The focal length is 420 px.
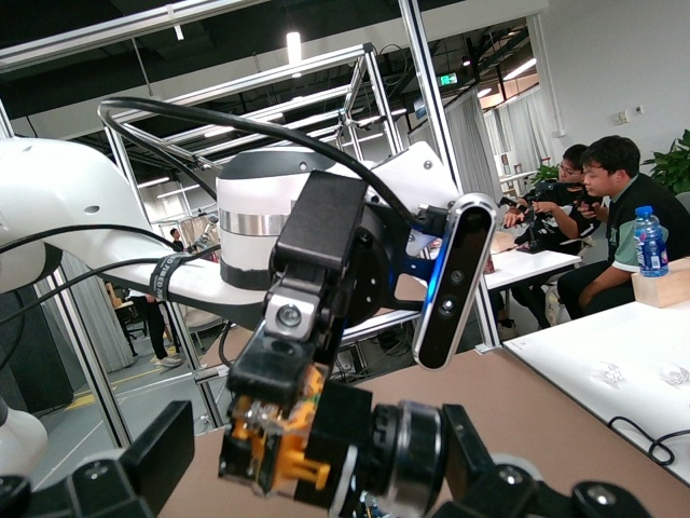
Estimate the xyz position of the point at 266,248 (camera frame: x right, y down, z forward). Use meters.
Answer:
(-0.057, -0.009, 0.297)

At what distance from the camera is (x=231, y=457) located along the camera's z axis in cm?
14.7

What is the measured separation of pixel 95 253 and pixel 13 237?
0.075 meters

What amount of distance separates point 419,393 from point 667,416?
0.550 m

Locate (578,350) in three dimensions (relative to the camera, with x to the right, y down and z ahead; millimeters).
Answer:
(633, 245, 1137)

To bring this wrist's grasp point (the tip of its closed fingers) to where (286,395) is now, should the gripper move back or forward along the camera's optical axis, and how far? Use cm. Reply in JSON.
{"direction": "back", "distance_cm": 2.7}

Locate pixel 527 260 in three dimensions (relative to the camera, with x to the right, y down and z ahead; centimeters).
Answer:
(104.7, -0.1, 241.8)

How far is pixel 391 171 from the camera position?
0.800 feet

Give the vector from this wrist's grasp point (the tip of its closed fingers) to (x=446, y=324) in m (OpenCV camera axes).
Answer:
(0.064, -0.026, 0.061)

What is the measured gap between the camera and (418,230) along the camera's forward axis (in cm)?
22.9

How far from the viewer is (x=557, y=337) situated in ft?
4.074

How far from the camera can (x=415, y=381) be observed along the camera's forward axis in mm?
1219

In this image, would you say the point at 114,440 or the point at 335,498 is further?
the point at 114,440

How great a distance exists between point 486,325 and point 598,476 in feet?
1.991

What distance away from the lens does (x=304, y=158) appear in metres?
0.273

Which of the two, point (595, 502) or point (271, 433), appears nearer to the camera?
point (595, 502)

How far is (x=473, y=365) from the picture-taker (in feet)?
4.000

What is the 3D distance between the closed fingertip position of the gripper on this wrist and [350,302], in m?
0.087

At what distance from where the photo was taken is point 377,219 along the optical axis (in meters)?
0.240

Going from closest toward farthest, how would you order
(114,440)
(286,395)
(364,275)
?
(286,395), (364,275), (114,440)

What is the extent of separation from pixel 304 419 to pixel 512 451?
82.5cm

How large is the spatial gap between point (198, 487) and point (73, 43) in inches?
46.57

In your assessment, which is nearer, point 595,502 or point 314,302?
point 595,502

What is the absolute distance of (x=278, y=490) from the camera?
158mm

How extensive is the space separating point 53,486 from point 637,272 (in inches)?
60.17

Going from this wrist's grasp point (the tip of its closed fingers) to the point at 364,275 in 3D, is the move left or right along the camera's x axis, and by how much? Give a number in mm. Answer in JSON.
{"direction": "right", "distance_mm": 21}

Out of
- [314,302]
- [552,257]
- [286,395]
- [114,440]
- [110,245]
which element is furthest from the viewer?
[552,257]
